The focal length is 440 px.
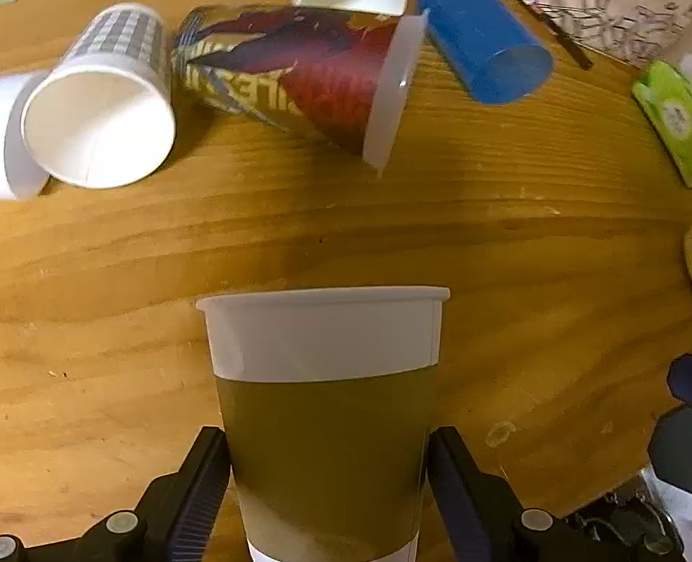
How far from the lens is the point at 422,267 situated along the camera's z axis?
0.722ft

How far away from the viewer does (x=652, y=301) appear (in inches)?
10.58

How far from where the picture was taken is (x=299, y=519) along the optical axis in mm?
91

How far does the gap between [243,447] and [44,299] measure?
13.6 cm

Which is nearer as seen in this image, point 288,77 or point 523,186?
point 288,77

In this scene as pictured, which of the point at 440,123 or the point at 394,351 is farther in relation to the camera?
the point at 440,123

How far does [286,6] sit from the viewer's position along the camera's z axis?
17.7 cm

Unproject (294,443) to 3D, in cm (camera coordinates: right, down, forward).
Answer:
(-1.1, 3.5, 8.9)

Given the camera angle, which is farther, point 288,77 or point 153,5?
point 153,5

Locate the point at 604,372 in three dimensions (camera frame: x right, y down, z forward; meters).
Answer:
(0.161, 0.052, 0.231)

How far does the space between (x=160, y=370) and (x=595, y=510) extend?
63.6 cm

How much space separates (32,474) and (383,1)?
0.33 meters

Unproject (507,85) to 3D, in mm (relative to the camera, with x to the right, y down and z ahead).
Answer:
(116, -143, 277)

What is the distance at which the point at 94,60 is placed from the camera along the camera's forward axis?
0.14 metres

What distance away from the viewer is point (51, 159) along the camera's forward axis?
167 millimetres

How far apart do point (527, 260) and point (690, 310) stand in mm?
193

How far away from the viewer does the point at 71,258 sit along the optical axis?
6.88 inches

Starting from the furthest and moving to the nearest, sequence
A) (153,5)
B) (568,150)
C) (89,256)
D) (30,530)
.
(568,150)
(153,5)
(89,256)
(30,530)

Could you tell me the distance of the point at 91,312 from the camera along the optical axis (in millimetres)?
169

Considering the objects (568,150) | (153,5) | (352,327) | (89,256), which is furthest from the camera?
(568,150)

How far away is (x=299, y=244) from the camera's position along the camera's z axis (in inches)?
8.14

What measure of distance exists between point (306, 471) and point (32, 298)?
0.521 feet

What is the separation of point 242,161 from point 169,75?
0.199ft
